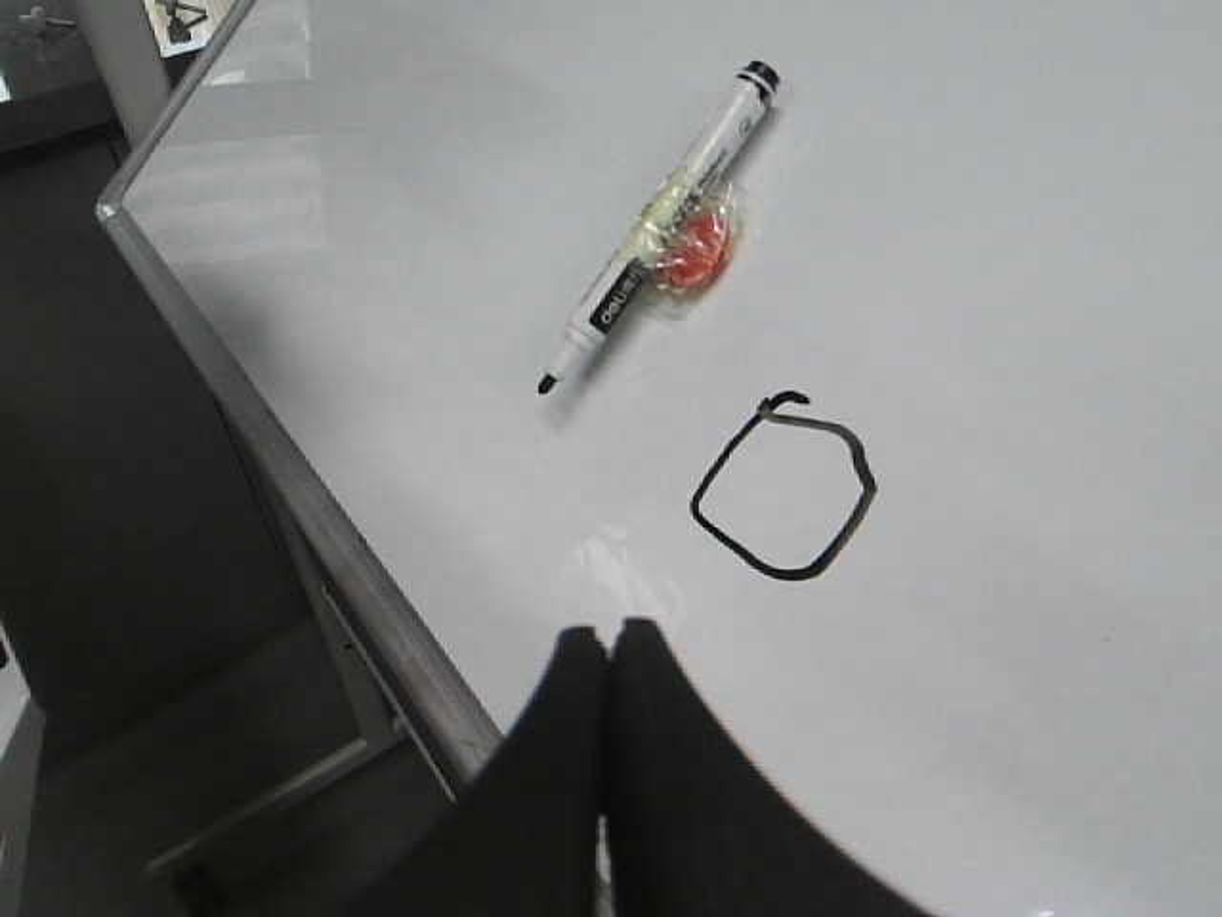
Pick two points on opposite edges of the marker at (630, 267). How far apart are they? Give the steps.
Actual span ~ 14.5 cm
Opposite edges: (543, 393), (770, 67)
Span in pixels = sqrt((770 - 543)**2 + (393 - 67)**2) = 397 px
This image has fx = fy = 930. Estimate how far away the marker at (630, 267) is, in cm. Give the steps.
Distance from the camera = focal length * actual span / span in pixels = 930 * 14.5 / 397 = 34.0 cm
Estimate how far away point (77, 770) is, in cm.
133.2
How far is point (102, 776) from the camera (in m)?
1.320
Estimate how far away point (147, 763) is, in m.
1.327
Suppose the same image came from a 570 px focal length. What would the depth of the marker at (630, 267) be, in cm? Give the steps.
Distance from the camera = focal length * actual span / span in pixels = 570 * 14.5 / 397 = 20.8 cm
